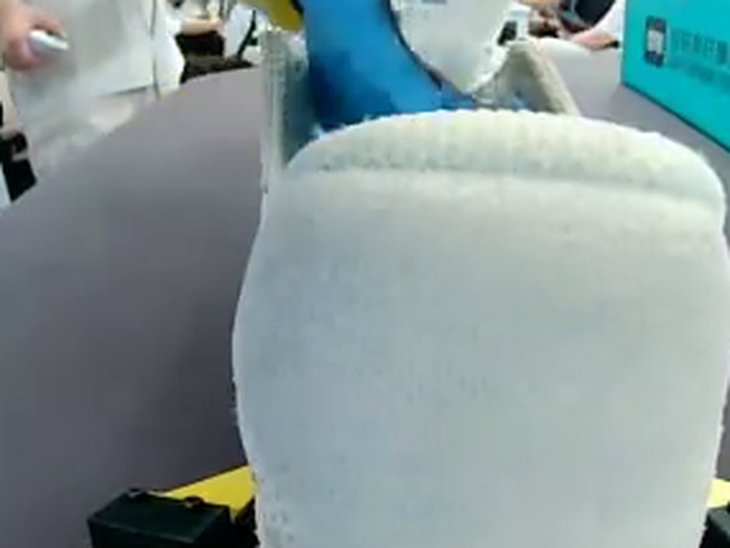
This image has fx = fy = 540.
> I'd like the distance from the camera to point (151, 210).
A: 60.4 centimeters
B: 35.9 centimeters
B
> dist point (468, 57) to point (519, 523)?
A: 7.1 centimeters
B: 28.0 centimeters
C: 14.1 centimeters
C
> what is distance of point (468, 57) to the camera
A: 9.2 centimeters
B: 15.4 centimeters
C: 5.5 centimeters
B
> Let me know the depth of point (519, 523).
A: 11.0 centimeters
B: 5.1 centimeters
B
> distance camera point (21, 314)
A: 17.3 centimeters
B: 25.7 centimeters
B
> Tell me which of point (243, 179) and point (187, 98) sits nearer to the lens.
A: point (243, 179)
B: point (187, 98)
A
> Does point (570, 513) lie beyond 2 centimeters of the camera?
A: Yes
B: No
A
